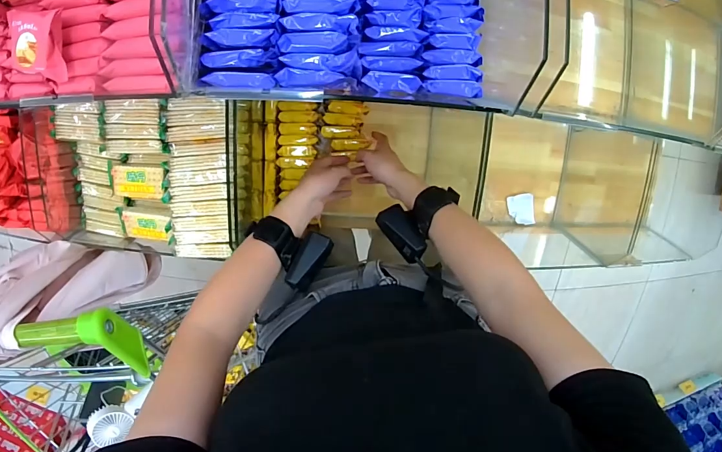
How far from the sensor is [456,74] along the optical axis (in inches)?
15.68

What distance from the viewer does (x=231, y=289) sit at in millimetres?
379

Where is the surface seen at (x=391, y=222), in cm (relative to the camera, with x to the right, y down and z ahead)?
(3.6, -0.4, 47.3)

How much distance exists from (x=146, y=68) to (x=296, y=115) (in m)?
0.319

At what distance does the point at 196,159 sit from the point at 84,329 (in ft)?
0.872

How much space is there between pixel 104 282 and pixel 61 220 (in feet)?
0.591

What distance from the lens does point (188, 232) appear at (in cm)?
50.2

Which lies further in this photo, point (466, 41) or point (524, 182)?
point (524, 182)

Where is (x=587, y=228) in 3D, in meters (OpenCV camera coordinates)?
(0.493, 0.018, 0.767)

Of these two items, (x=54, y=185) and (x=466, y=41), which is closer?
(x=466, y=41)

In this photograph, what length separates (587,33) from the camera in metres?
2.504

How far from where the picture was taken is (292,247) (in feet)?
1.511

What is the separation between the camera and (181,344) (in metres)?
0.329

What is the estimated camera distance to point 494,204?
74.4 cm

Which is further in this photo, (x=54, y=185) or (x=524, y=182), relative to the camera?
(x=524, y=182)

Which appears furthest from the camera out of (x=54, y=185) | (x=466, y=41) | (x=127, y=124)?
(x=54, y=185)

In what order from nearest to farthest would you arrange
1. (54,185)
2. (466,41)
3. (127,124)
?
(466,41)
(127,124)
(54,185)

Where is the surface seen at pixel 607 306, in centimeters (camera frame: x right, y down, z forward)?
(108.9, 37.8, 149.1)

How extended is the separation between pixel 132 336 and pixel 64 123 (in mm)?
332

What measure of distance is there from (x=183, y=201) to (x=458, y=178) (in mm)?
455

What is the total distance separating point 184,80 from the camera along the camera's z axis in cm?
29.3

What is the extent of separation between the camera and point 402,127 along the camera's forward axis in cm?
66.5

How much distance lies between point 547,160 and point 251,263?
591 mm
